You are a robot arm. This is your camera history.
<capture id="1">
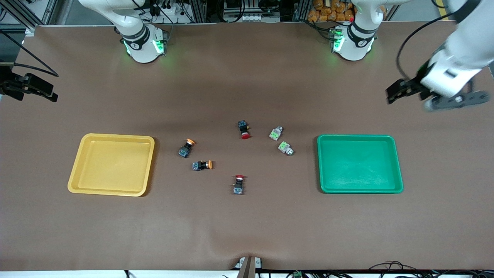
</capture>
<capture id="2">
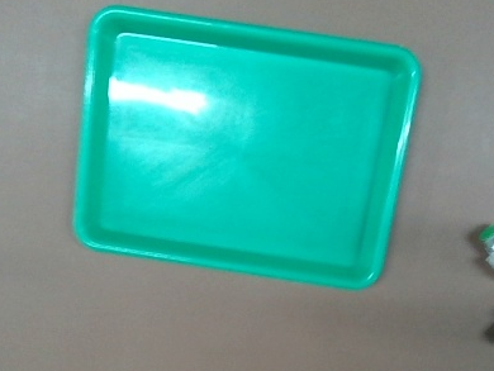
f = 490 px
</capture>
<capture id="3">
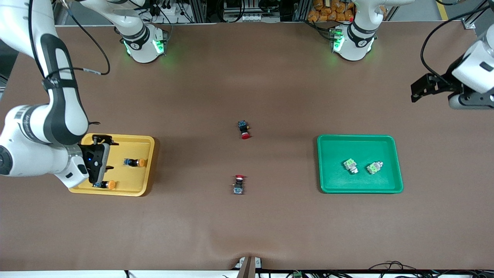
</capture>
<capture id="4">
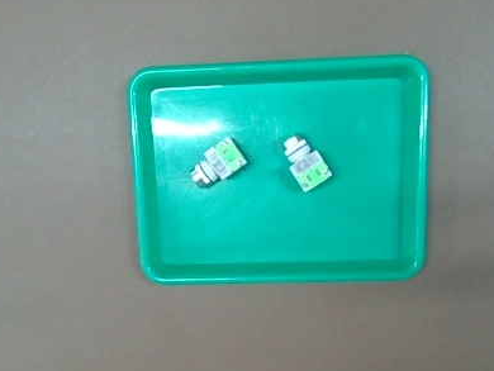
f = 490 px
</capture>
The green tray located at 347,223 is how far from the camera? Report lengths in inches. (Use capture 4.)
23.3

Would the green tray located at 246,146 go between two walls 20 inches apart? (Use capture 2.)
yes

